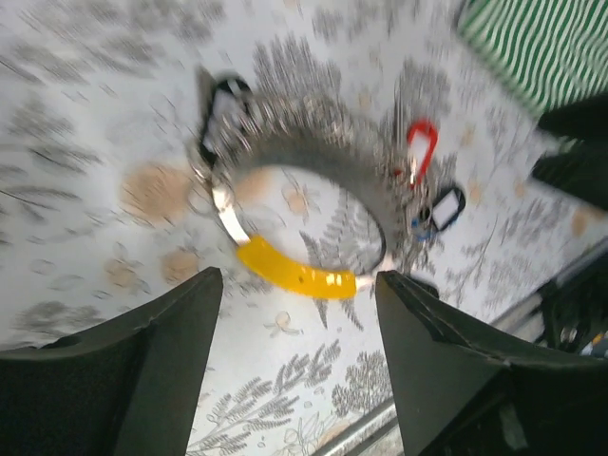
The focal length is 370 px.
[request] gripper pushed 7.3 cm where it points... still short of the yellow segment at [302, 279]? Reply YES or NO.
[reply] NO
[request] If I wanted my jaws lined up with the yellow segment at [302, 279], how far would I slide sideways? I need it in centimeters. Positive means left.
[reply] -0.2
